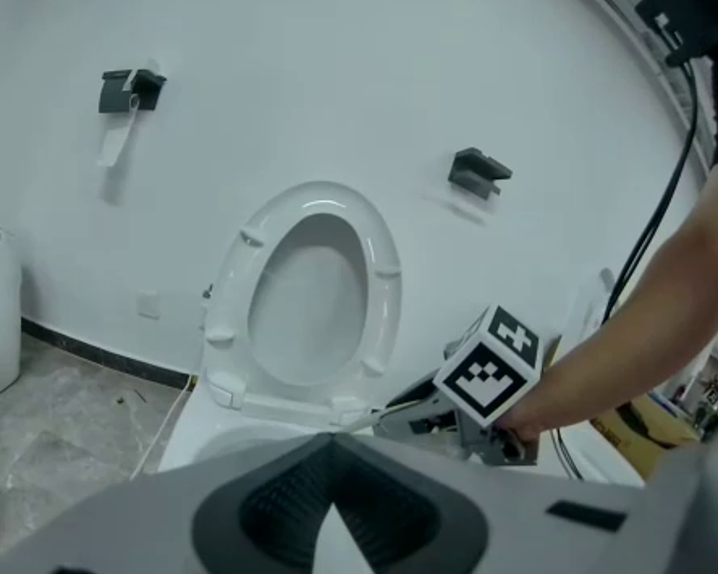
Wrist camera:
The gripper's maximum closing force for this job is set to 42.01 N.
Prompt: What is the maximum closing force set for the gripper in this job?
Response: 42.01 N

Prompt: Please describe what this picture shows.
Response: A gripper-mounted camera views a white toilet against a pale wall with two dark holders, while a person's arm reaches in from the right with a device bearing a cube of black-and-white markers.

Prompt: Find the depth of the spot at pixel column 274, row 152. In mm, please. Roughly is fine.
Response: Looks like 663 millimeters.

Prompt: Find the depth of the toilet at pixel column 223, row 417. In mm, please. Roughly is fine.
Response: Estimated at 372 millimeters.

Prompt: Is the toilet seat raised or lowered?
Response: The toilet seat is raised.

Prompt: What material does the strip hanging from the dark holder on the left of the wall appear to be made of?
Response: The hanging strip appears to be made of thin white paper.

